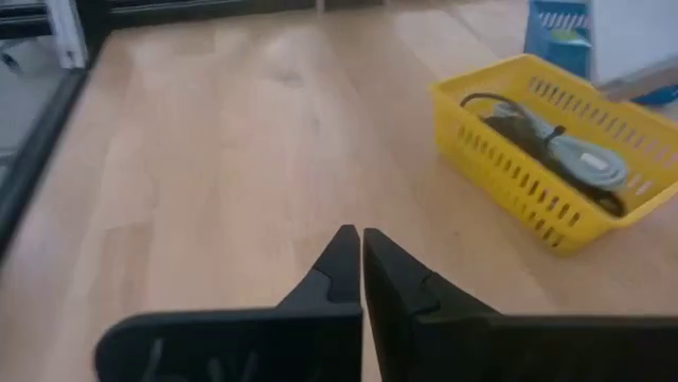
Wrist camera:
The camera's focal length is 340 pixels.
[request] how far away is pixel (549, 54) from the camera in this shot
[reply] About 31.9 cm.
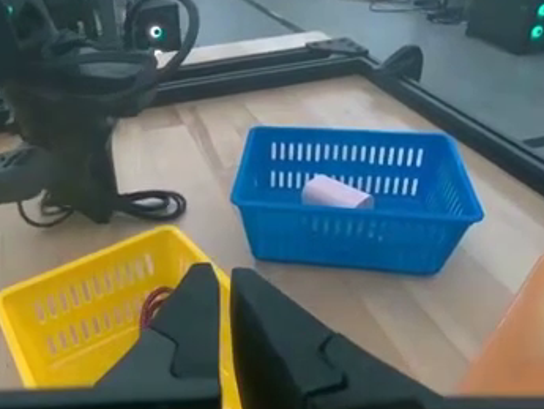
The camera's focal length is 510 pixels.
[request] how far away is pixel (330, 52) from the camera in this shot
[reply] About 68.7 cm.
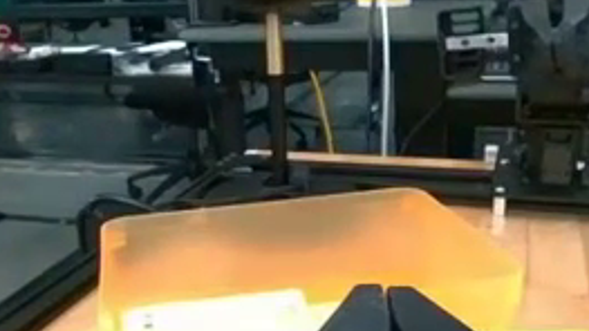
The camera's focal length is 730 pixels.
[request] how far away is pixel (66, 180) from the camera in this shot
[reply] About 404.3 cm.
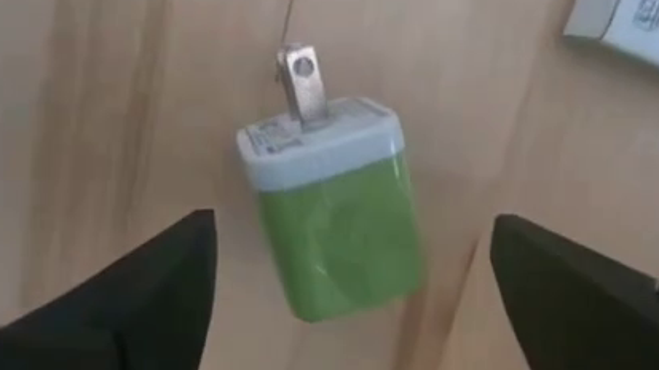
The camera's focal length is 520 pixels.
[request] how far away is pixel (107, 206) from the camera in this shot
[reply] About 12.0 cm.
